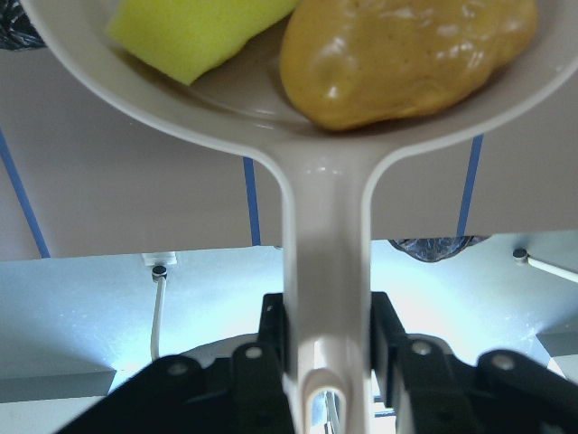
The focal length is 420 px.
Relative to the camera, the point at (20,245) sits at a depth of 18.4 in.
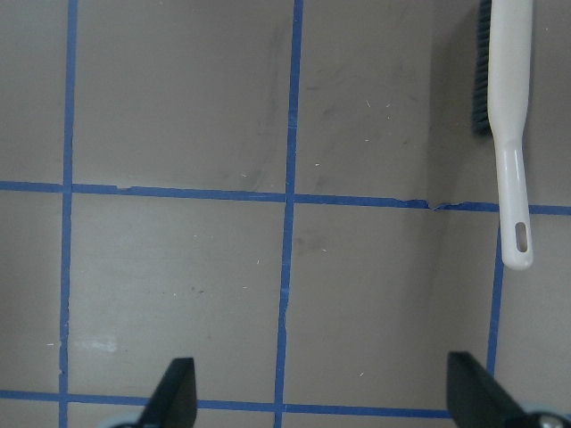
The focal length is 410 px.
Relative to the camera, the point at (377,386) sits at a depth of 18.5 in.
